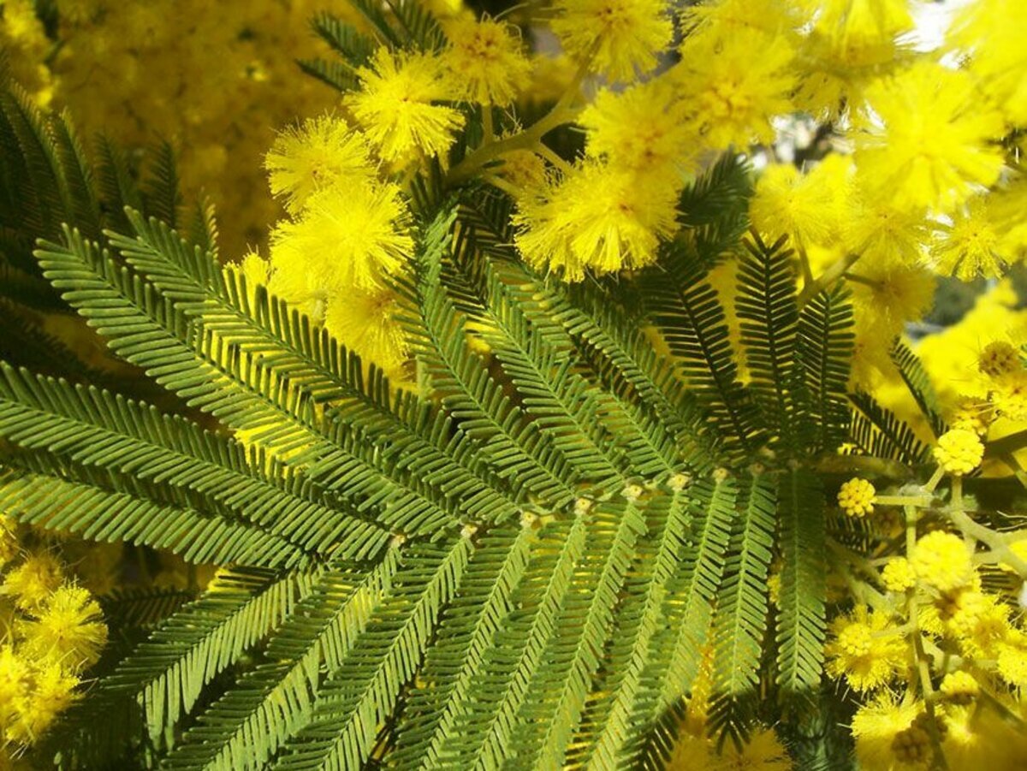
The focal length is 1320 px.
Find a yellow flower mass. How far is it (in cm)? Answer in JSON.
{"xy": [405, 106], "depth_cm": 14.7}
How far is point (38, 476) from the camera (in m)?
0.146
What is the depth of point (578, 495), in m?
0.155
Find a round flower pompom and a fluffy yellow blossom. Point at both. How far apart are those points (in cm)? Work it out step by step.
Round flower pompom: at (928, 138), depth ≈ 12.9 cm
Fluffy yellow blossom: at (595, 222), depth ≈ 14.3 cm
Offset in the image plane ≈ 3.2 cm
Depth offset = 14.3 − 12.9 = 1.4 cm
Total distance = √(offset in the image plane² + depth offset²) = √(3.2² + 1.4²) = 3.5 cm
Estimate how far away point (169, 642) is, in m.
0.154
